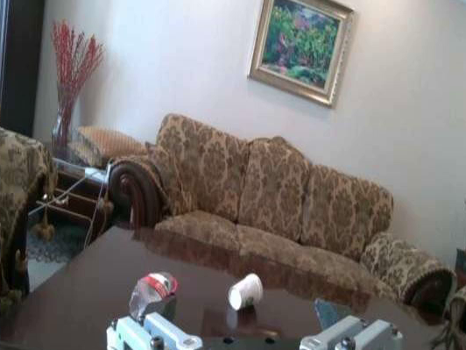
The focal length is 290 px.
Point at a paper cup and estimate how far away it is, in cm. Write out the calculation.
Pixel: (245, 294)
Edges: (230, 304), (261, 283)
Size in pixels = √((261 - 230)² + (304 - 283)²) = 37 px
Actual size ≈ 11.3 cm
Distance = focal length · actual size / size in pixels = 290 · 11.3 / 37 = 88.6 cm
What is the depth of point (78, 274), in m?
0.815
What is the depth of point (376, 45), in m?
2.573
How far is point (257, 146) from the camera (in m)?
2.410
